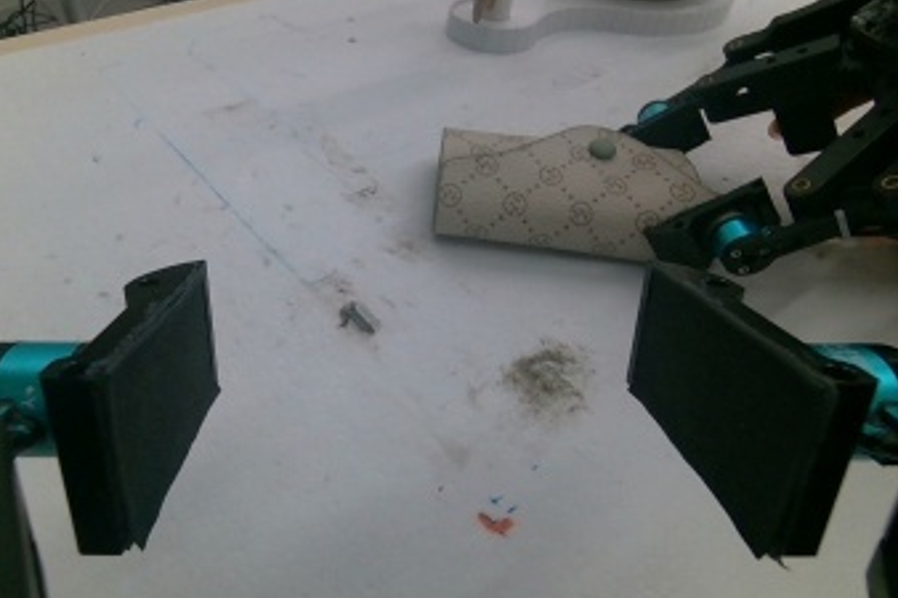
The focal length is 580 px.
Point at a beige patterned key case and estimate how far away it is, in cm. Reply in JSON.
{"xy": [553, 198], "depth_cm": 22.2}
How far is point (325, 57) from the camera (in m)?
0.347
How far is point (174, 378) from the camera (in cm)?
8.7
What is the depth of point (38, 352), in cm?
8.0
